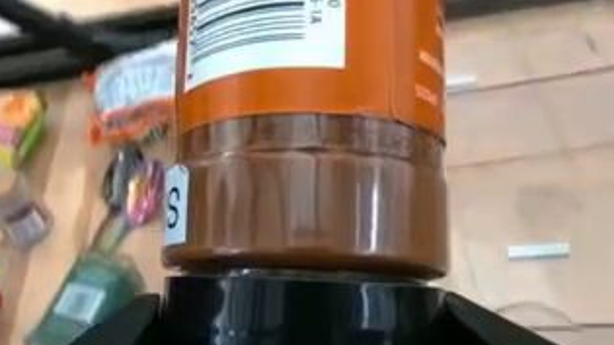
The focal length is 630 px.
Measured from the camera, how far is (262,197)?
86 mm

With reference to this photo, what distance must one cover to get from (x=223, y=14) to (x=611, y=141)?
472 millimetres

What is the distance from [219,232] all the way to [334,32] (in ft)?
0.106

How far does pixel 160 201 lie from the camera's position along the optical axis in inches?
19.86

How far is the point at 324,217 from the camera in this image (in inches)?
3.33

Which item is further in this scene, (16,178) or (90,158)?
(90,158)

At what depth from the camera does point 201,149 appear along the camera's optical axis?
0.093m

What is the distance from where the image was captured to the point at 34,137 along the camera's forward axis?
1.799ft

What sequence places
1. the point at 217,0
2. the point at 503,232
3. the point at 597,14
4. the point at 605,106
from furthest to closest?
1. the point at 597,14
2. the point at 605,106
3. the point at 503,232
4. the point at 217,0

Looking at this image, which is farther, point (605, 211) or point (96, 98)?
point (96, 98)

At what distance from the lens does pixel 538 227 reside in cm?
45.8

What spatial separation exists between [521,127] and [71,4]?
497mm

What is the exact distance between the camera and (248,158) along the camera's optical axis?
0.088 m

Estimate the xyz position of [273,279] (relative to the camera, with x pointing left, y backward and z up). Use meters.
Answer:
(0.005, -0.084, -0.014)

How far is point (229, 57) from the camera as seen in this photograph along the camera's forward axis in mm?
93

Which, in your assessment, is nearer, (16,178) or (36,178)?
(16,178)

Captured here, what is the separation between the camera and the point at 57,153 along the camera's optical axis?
55.8 centimetres

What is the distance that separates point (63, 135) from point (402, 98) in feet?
1.771

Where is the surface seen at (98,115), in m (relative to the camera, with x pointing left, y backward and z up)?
(0.185, -0.543, 0.050)

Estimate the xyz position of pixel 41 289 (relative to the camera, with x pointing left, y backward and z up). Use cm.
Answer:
(20.4, -45.9, -8.9)

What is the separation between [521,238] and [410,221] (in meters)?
0.389

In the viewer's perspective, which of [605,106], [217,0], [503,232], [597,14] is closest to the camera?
[217,0]

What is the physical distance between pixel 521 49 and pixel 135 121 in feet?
1.122
